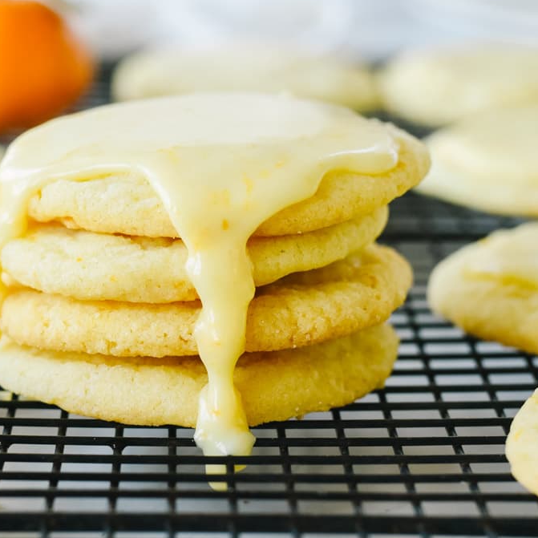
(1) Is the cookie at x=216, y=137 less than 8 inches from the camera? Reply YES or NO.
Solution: NO
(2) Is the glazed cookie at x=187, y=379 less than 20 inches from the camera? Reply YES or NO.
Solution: YES
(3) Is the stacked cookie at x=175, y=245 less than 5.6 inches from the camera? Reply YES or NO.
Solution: NO
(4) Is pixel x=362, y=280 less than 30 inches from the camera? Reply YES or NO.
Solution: YES
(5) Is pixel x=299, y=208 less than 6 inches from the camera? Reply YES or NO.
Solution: NO
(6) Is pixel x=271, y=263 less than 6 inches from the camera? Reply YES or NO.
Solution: NO
